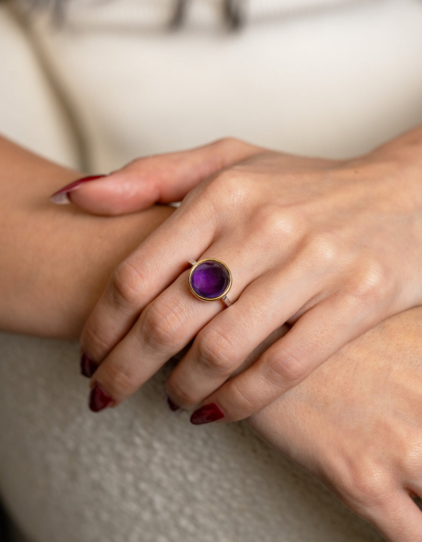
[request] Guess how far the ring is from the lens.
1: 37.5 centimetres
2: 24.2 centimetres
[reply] 2: 24.2 centimetres
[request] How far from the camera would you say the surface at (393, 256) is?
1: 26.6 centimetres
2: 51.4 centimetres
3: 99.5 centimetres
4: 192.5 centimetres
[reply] 1: 26.6 centimetres
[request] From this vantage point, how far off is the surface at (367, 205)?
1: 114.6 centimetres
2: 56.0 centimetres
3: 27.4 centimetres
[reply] 3: 27.4 centimetres
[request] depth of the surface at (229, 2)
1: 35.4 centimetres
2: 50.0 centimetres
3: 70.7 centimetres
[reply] 1: 35.4 centimetres
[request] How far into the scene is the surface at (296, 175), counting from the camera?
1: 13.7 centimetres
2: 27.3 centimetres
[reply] 2: 27.3 centimetres
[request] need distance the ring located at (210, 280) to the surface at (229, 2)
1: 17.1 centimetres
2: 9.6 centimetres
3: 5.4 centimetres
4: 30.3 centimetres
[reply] 1: 17.1 centimetres
